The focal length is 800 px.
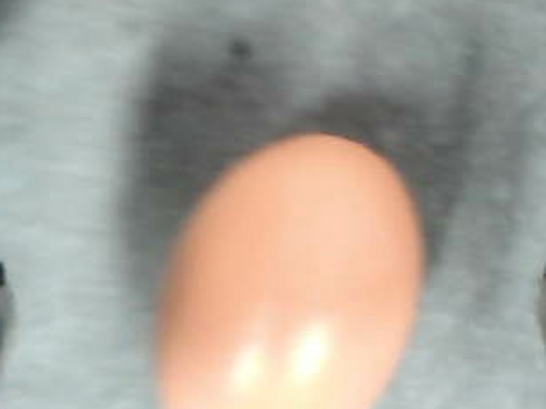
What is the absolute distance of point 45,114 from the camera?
170 mm

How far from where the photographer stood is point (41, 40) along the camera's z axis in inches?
6.66

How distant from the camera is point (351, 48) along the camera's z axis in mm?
162

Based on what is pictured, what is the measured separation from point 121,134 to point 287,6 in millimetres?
44

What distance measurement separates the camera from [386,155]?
16.2 centimetres

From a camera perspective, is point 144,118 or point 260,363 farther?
point 144,118

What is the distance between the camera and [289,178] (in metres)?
0.14

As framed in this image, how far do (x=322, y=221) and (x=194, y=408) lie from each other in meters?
0.04

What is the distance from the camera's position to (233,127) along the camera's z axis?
166 millimetres

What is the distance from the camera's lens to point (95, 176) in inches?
6.68

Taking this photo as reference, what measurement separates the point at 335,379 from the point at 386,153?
4.9cm

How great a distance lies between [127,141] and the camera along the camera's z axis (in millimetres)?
168

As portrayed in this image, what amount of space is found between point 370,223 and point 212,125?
4.7cm

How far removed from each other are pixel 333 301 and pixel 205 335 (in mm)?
22

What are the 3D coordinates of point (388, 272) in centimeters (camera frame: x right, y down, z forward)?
(1.9, 1.1, 13.6)

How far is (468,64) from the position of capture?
0.16 m

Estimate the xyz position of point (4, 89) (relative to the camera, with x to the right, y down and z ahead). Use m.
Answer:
(-0.058, -0.025, 0.171)

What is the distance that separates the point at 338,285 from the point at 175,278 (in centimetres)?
2.9

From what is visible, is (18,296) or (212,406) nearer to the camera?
(212,406)

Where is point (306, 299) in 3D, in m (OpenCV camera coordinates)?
(0.006, 0.015, 0.133)

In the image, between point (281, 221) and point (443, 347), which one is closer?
point (281, 221)
